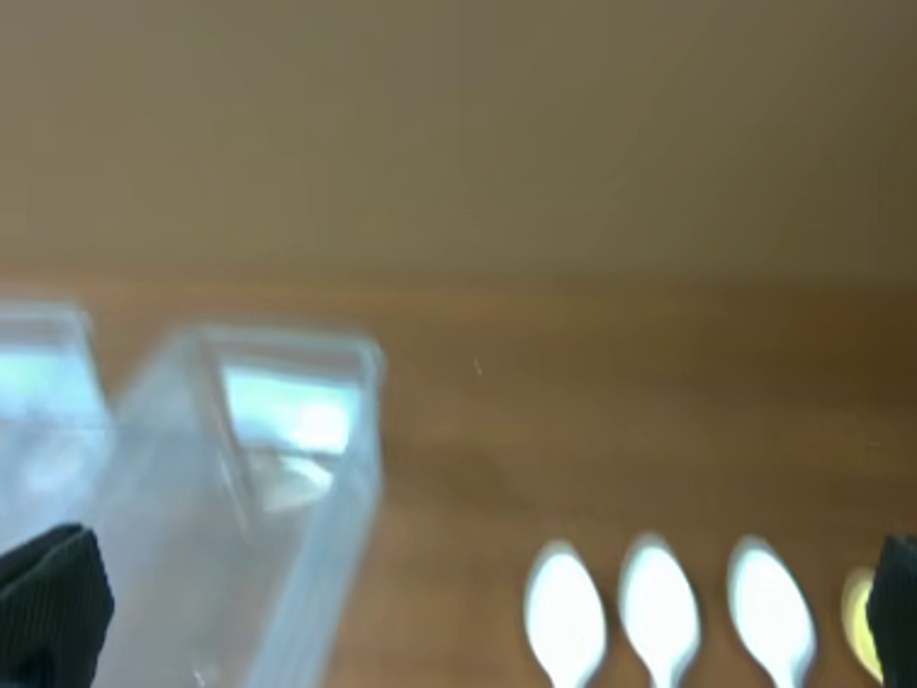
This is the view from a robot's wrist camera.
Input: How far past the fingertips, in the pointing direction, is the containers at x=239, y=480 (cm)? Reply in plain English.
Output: Still 32.4 cm.
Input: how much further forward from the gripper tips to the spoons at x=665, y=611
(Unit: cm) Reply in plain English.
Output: 22.9 cm along the approach axis.
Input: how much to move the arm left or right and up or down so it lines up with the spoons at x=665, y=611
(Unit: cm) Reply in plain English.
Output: 9.1 cm to the right and 25.5 cm down to line up with the spoons at x=665, y=611.
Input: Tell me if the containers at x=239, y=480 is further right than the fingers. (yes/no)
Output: no
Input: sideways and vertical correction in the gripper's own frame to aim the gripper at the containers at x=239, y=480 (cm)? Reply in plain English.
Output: To center the containers at x=239, y=480 on the tool axis, the gripper moves 15.7 cm to the left and 24.8 cm down.
